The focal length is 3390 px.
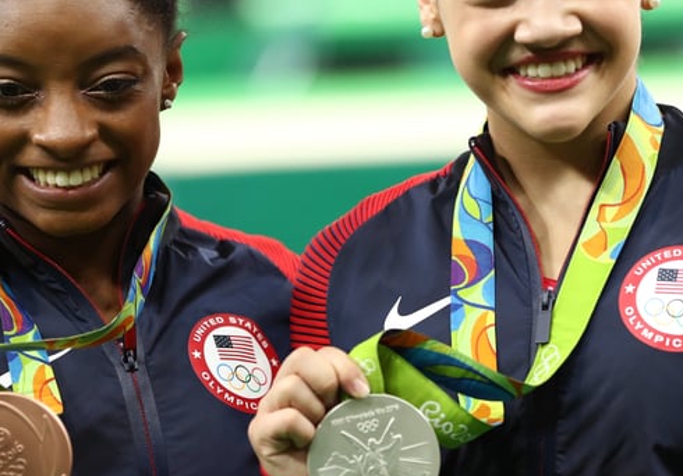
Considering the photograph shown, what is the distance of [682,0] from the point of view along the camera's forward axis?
13.0 m

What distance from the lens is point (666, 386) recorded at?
182 inches

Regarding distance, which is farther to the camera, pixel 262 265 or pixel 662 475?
pixel 262 265

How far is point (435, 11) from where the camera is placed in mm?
5101

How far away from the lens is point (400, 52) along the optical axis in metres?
13.0

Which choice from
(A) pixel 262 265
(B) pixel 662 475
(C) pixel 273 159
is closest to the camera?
(B) pixel 662 475

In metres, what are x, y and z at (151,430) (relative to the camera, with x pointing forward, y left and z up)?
(4.90, 0.27, -0.28)

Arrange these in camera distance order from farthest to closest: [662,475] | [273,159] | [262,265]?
[273,159], [262,265], [662,475]

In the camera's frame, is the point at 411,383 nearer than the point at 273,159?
Yes

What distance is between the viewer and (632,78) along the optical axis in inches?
199

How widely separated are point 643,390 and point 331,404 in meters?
0.50

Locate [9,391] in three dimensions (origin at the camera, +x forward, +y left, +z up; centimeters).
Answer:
(452, 44, -21)

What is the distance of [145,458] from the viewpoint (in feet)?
15.9

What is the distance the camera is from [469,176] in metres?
5.17

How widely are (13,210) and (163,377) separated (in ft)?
1.17

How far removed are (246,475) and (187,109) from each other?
798cm

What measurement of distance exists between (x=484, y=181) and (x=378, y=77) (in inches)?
313

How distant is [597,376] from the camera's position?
15.3 ft

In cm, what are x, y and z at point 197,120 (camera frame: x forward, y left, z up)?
(1286, 55, 45)

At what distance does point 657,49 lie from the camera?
13.0m

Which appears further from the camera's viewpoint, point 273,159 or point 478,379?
point 273,159

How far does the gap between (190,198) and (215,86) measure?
53 centimetres

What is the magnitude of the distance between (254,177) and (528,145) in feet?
25.2
